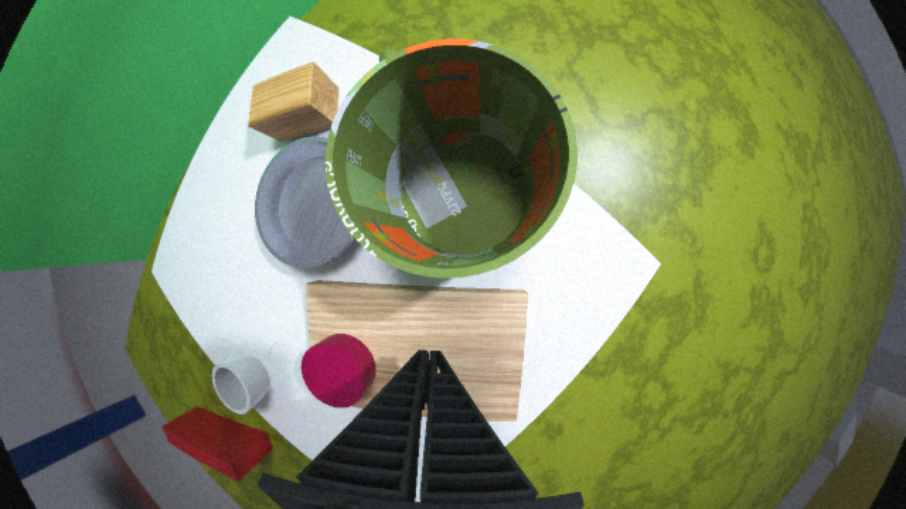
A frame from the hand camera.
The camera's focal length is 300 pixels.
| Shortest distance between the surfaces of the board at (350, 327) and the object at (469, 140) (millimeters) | 20 |
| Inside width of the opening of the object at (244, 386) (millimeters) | 42 |
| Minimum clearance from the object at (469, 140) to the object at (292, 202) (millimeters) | 18 |
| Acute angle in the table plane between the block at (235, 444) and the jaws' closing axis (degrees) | 3 |
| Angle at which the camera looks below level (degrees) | 84 |
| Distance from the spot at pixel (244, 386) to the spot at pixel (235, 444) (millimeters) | 87 |
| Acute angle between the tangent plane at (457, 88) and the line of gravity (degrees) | 0 |
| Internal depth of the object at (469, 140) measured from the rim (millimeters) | 101 |
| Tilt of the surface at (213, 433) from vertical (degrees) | 0 |
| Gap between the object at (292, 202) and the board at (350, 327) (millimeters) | 12 |
